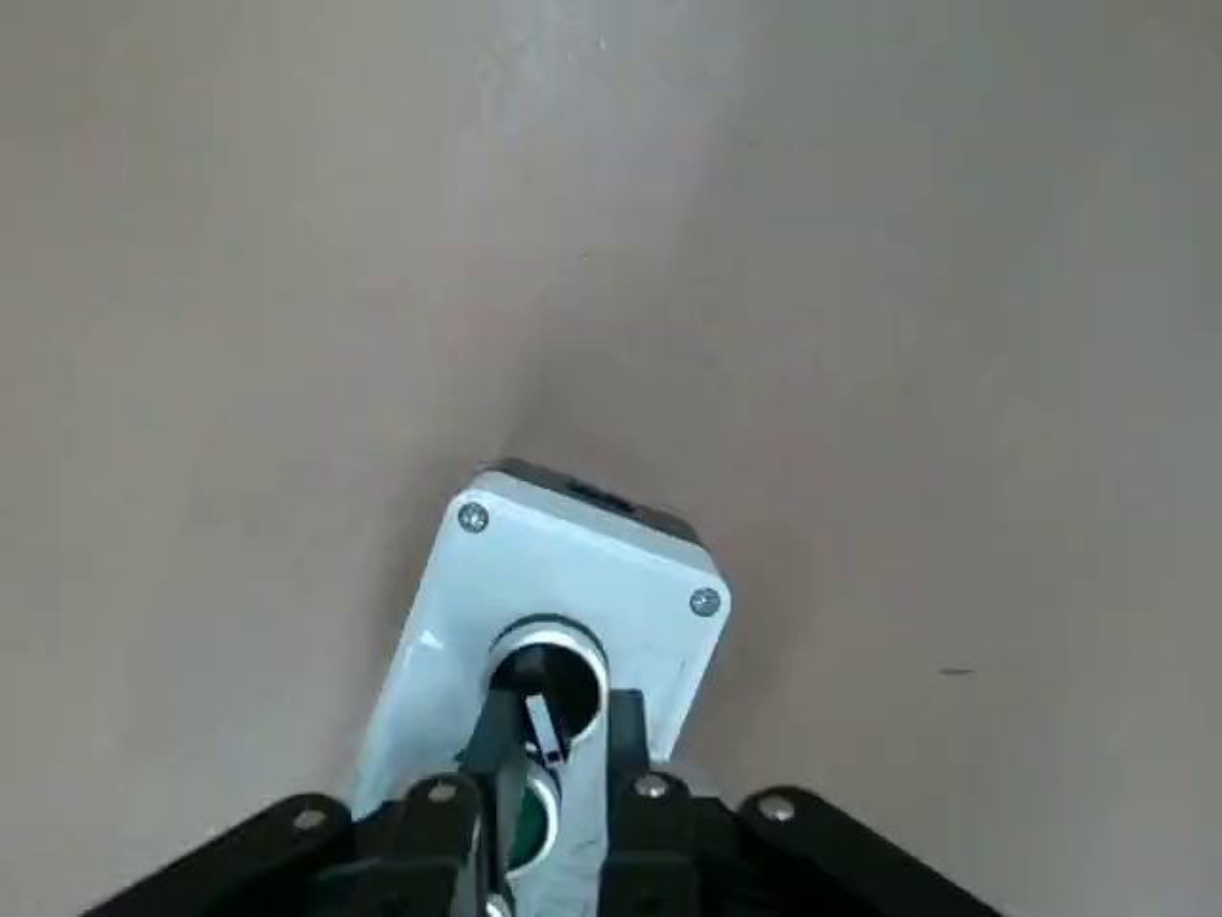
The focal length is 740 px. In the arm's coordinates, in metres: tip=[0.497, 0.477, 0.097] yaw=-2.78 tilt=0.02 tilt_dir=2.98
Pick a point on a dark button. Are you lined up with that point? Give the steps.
Dark button: pixel (547, 648)
Spot straight below the gripper: (574, 706)
Offset right in the image ~ -0.006 m
Offset up in the image ~ 0.012 m
Image right, in the arm's axes = (cos(yaw), sin(yaw)) = (cos(-2.78), sin(-2.78)) = (-0.935, -0.354)
Image up, in the arm's axes = (-sin(yaw), cos(yaw)) = (0.354, -0.935)
Move = offset right * image right + offset up * image up = -0.006 * (-0.935, -0.354) + 0.012 * (0.354, -0.935) = (0.010, -0.009) m
New position = tip + move = (0.497, 0.477) + (0.010, -0.009) = (0.507, 0.468) m
Length of the move = sqrt(0.010**2 + (-0.009)**2) = 0.013 m
Lined up (within 0.02 m)? 0.013 < 0.02, so yes
